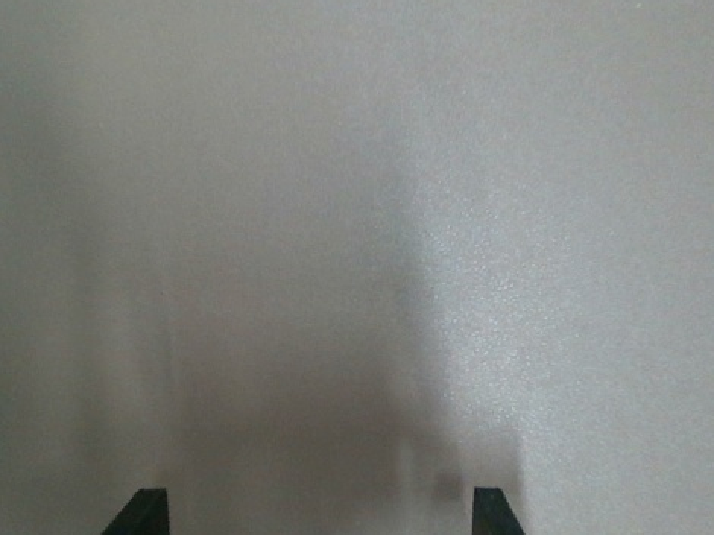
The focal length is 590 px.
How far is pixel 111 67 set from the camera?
0.184 metres

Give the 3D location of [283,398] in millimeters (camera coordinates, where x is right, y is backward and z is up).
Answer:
(-22, -174, -39)

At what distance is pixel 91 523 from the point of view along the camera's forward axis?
0.568ft

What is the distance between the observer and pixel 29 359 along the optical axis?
0.583 ft

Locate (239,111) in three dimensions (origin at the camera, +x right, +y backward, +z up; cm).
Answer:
(-3.6, -18.1, 4.8)

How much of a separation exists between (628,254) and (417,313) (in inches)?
2.56

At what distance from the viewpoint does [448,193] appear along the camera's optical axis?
0.582 feet

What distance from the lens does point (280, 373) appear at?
0.574ft

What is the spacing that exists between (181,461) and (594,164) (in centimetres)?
15.2

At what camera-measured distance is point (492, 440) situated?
171 millimetres

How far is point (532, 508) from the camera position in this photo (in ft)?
0.556

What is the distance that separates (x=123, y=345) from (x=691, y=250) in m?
0.172

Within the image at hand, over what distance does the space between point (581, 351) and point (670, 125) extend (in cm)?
7.3

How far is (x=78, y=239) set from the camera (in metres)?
0.180

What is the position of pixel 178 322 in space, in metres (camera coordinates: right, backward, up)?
(-0.054, -0.177, -0.017)

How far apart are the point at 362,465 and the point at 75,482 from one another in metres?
0.087

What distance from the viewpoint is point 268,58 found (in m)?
0.182

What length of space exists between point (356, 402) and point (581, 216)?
8.7 centimetres
